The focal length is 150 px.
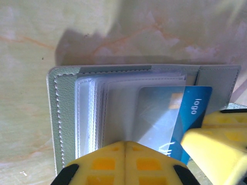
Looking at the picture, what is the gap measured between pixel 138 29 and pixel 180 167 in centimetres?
7.1

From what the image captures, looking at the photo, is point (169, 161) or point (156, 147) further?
point (156, 147)

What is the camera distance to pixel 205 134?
9.9 cm

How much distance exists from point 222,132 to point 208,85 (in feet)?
0.14

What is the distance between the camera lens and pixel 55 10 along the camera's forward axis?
0.06 meters

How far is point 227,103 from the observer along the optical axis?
0.15 m

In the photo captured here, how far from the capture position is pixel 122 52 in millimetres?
84

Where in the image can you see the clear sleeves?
(116, 111)

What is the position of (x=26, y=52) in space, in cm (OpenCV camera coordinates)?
(-4.1, -1.6, 6.3)

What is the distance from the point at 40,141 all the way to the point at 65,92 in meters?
0.03

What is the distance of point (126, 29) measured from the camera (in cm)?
8.0

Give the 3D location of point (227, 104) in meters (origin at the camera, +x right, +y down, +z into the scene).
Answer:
(0.105, 0.012, 0.152)

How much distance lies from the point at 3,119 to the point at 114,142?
56mm

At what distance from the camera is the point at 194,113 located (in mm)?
104

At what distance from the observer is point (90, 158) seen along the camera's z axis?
0.07 meters

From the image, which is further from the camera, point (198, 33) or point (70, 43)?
point (198, 33)

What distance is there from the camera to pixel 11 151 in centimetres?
7.5

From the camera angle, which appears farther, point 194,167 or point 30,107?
point 194,167
